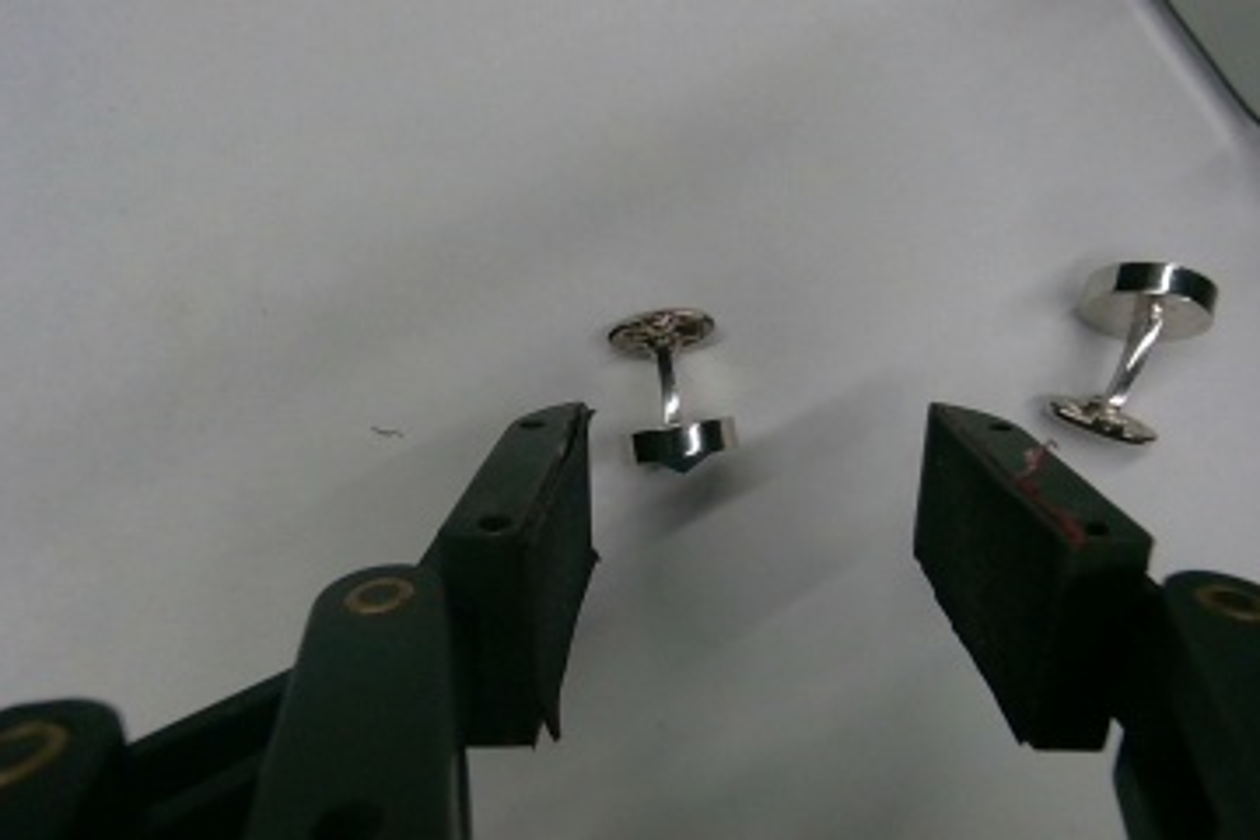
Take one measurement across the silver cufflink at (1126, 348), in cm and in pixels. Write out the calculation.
Actual size ≈ 2.7 cm
Edges: (1089, 427), (1168, 263)
Apparent size = √((1168 − 1089)² + (427 − 263)²) = 182 px
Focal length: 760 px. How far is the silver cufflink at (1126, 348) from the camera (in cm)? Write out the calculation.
Depth = focal length × actual size / apparent size = 760 × 2.7 / 182 = 11.3 cm
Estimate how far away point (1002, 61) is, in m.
0.132
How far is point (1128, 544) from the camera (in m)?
0.066
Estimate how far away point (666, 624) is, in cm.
12.3
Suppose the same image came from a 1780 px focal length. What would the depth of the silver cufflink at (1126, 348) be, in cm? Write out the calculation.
Depth = focal length × actual size / apparent size = 1780 × 2.7 / 182 = 26.4 cm
